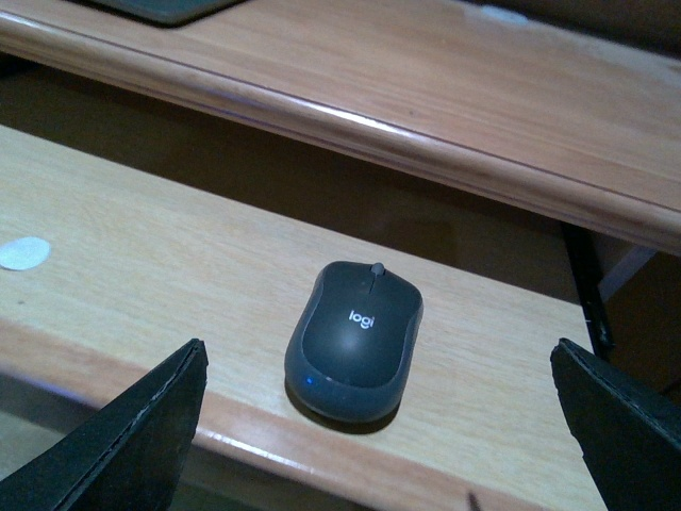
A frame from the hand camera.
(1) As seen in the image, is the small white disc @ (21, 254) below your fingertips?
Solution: No.
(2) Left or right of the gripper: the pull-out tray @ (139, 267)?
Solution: Left.
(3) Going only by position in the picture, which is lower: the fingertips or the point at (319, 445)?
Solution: The point at (319, 445).
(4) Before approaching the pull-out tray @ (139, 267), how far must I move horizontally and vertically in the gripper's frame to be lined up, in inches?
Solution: 4.7 inches to the left, 2.0 inches down.
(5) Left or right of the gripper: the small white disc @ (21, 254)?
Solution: Left.
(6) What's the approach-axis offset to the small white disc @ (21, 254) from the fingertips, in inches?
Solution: 4.7 inches.
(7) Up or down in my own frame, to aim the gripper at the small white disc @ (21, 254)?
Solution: Down.
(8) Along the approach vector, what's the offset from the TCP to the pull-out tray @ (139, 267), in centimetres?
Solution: 12.4 centimetres.
